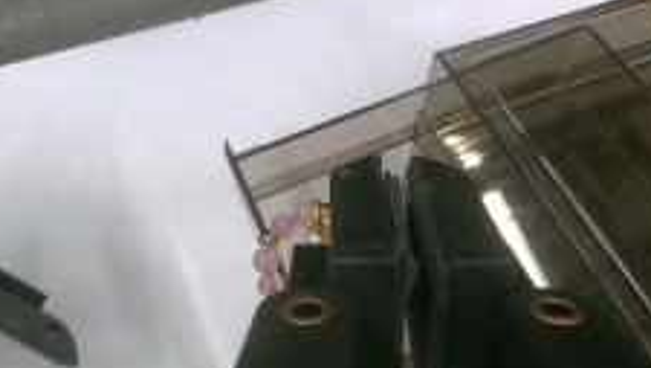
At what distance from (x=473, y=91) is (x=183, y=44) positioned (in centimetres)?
19.6

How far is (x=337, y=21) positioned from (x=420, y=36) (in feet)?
0.16

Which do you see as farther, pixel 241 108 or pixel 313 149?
pixel 241 108

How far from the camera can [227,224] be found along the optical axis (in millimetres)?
286

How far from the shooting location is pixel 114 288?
0.881 feet

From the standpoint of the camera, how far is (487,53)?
206mm

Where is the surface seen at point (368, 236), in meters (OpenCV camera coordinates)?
(0.006, 0.007, 0.083)

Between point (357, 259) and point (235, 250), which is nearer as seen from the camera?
point (357, 259)

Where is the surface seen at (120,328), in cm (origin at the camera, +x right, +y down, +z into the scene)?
(-8.4, 5.9, 25.9)

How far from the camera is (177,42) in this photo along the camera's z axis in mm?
344

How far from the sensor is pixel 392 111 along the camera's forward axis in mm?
206

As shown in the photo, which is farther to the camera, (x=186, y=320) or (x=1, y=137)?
(x=1, y=137)

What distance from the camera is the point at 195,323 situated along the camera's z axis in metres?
0.26

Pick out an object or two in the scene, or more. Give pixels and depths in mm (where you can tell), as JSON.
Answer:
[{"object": "drawer", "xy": [328, 143], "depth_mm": 205}, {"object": "pink bead bracelet", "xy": [276, 241]}]

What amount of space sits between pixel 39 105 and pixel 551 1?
29.0 centimetres

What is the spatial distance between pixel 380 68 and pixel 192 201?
12.4cm

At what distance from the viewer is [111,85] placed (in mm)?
326

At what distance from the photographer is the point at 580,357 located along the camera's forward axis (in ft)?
0.21
